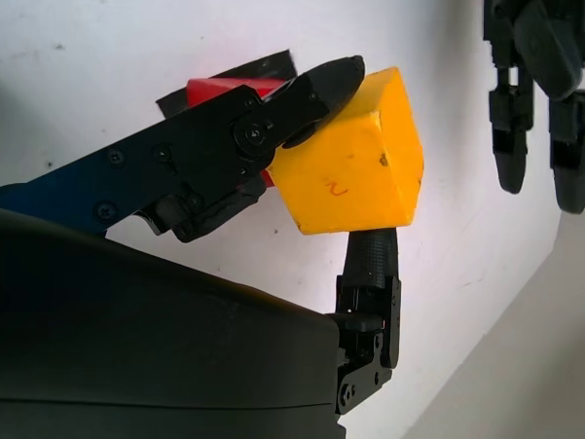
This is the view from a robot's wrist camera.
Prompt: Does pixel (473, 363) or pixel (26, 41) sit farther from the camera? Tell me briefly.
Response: From the camera's viewpoint, the farther of pixel (473, 363) and pixel (26, 41) is pixel (473, 363).

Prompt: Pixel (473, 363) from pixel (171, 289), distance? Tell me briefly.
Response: As the crow flies, pixel (473, 363) to pixel (171, 289) is 86.8 cm.

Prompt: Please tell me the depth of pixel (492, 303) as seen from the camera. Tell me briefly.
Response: Pixel (492, 303) sits 74.3 cm from the camera.

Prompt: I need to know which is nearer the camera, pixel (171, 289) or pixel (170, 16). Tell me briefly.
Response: Of the two, pixel (171, 289) and pixel (170, 16), the one nearest the camera is pixel (171, 289).

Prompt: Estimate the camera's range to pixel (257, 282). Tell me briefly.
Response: Pixel (257, 282) lies at roughly 28.2 cm from the camera.

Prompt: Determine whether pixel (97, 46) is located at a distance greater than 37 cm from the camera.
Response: No

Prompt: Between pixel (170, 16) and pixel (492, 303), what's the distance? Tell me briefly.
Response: Measured point to point, pixel (170, 16) and pixel (492, 303) are 76.8 cm apart.

